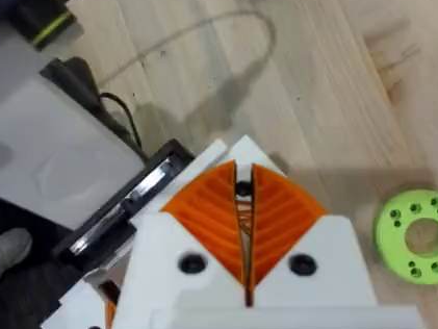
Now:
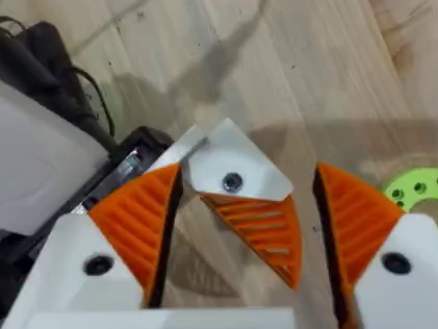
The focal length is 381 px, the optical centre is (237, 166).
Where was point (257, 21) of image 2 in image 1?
[266, 59]
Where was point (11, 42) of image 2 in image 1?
[65, 69]
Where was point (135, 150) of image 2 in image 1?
[168, 159]
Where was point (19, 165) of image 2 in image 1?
[76, 165]
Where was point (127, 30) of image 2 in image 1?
[150, 66]
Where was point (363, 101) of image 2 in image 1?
[362, 130]
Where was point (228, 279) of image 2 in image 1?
hidden
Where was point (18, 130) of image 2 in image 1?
[79, 135]
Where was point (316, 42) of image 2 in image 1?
[319, 77]
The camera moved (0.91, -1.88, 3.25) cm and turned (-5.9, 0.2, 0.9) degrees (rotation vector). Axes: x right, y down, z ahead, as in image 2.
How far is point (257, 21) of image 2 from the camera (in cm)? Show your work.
Same point in image 1: (266, 59)
Lens distortion: small
Corrected for the turn = (266, 59) rotated by (5.9, -0.2, -0.9) degrees = (264, 15)
Disparity in x = 264 − 257 = 7 px, too small to triangulate
Depth ≈ 35.6 cm
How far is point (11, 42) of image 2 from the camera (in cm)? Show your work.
Same point in image 1: (65, 69)
Lens distortion: small
Corrected for the turn = (65, 69) rotated by (5.9, -0.2, -0.9) degrees = (56, 29)
Disparity in x = 56 − 11 = 45 px
Pixels from centre = 56 − 237 = -181 px
Depth = (focal length × move right − pixels from centre × move ahead) / disparity = (381 × 0.91 − (-181) × 3.25) / 45 = (346.71 − (-588.25)) / 45 = 934.96 / 45 = 20.8 cm
